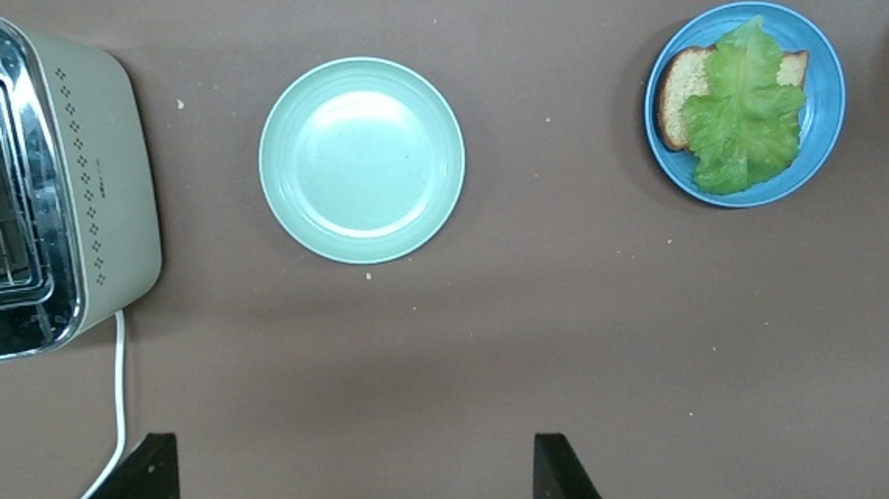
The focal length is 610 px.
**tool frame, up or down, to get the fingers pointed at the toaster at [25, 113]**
Up.

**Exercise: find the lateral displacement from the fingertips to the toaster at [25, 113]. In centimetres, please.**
25.0 cm left.

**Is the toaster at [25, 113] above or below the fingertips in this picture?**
Above.

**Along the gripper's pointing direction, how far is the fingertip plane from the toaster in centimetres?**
26.6 cm.

